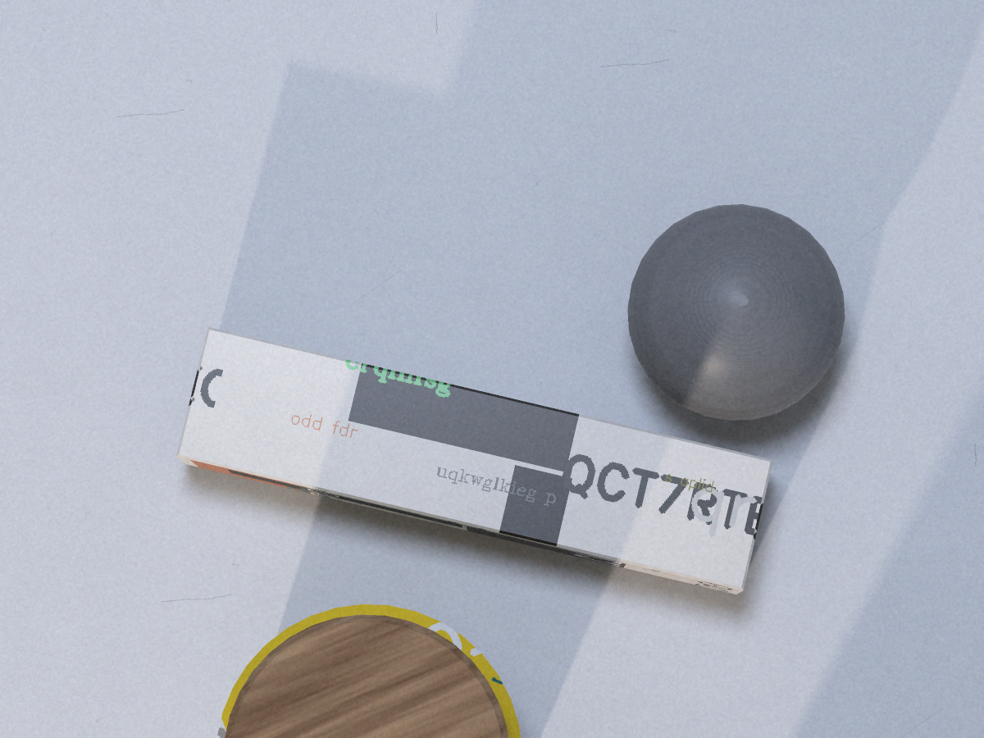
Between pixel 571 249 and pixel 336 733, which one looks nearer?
pixel 336 733

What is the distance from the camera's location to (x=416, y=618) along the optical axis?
1.05 m

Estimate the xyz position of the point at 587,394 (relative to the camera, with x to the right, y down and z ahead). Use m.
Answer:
(0.030, 0.008, 1.182)

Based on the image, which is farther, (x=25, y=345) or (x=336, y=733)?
(x=25, y=345)

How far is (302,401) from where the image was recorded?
114.5 centimetres

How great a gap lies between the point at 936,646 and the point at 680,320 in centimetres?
14.1

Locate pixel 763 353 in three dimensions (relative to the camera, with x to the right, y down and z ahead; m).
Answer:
(0.081, -0.005, 1.120)

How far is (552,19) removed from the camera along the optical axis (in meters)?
1.19

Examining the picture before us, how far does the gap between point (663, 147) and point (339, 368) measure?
0.428ft

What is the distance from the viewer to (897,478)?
1.18 meters

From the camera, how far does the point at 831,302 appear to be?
1132 mm

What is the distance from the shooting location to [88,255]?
1.19 metres

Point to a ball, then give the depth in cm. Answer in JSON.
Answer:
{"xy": [735, 312], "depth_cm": 111.7}

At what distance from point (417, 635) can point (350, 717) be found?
0.03 meters

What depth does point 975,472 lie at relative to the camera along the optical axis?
117.9 centimetres

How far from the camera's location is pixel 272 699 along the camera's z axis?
103.1 cm

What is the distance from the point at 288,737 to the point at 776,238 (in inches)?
8.77
